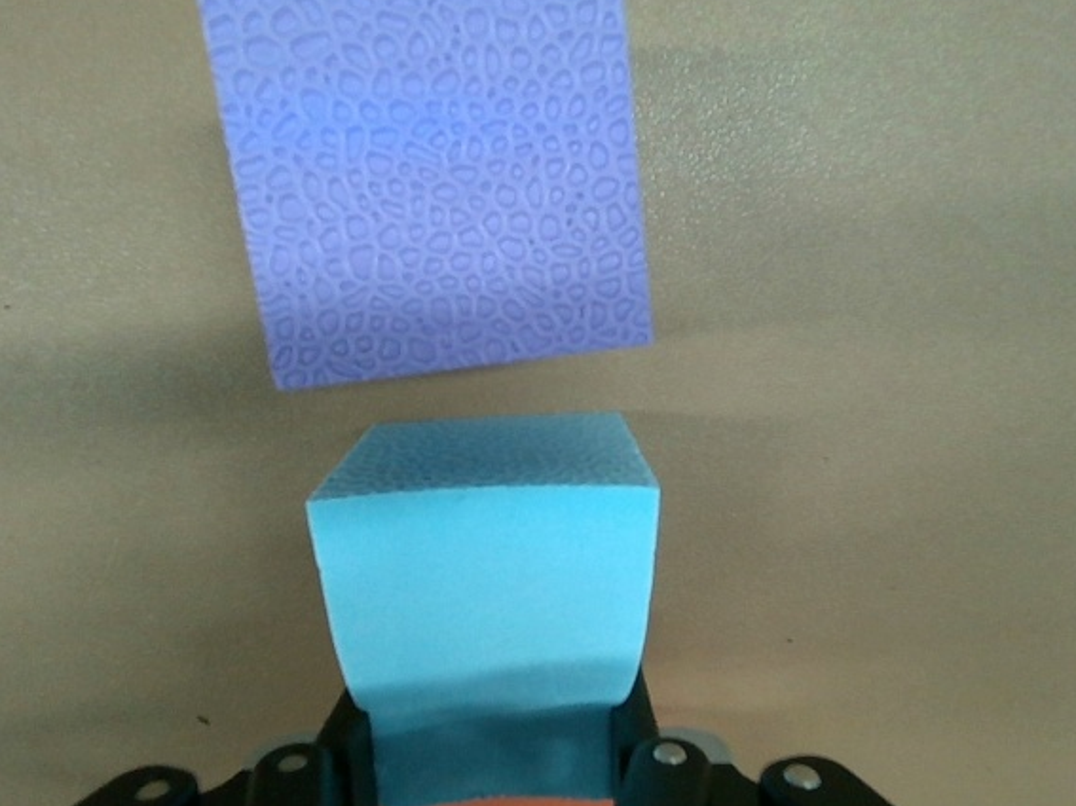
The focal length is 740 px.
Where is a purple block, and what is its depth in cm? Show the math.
Pixel: (446, 177)
Opposite edges: (233, 183), (634, 149)
Apparent size = √((634 - 233)² + (183 - 149)²) = 402 px
Actual size ≈ 5.5 cm
Distance = focal length · actual size / apparent size = 740 · 5.5 / 402 = 10.1 cm
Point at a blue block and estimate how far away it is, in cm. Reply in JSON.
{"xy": [486, 571], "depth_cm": 11.9}
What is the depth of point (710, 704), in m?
0.196
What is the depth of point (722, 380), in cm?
17.5
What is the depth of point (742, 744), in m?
0.199
